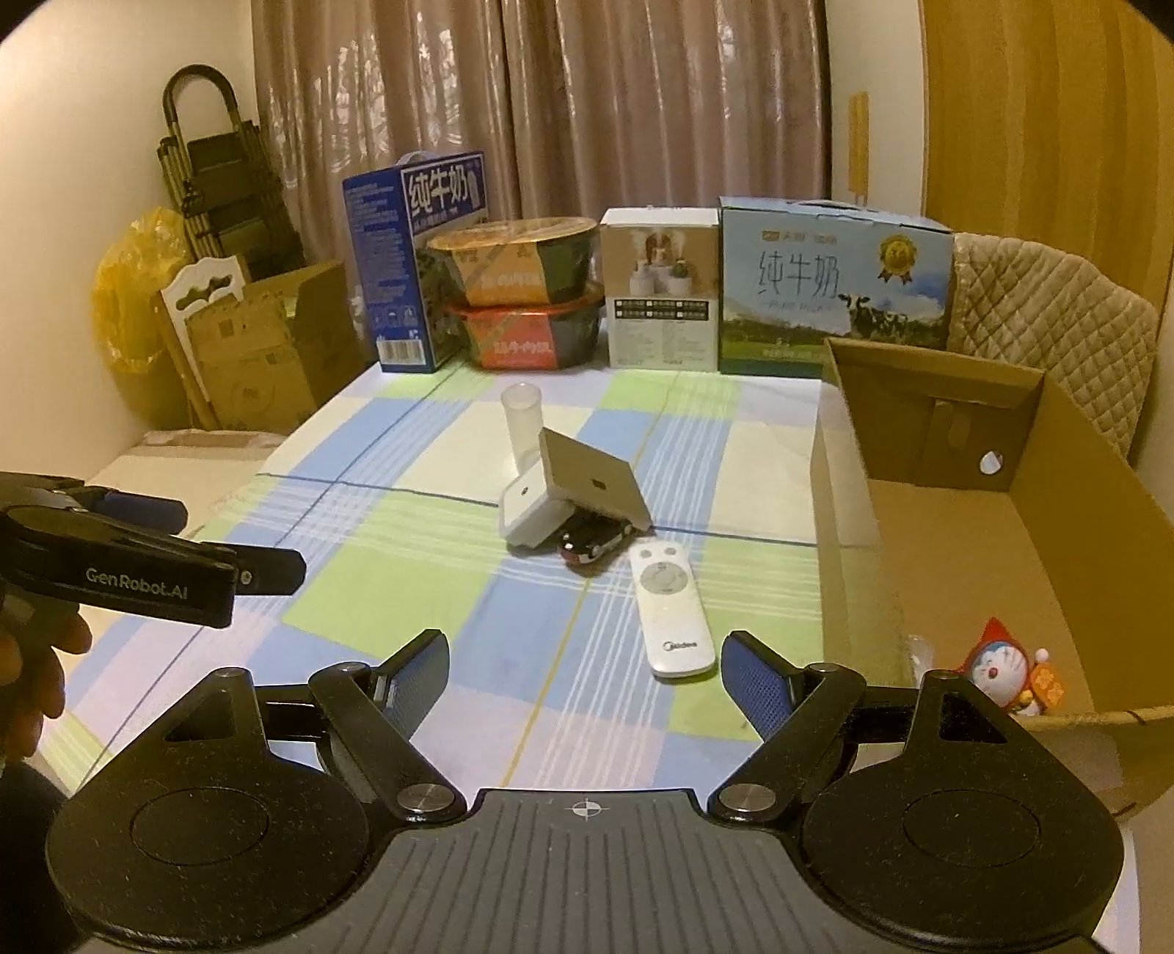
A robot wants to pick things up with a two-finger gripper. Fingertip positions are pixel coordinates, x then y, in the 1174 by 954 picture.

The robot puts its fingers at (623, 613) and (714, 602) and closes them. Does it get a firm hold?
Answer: Yes

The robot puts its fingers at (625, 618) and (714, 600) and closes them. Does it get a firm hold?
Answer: Yes

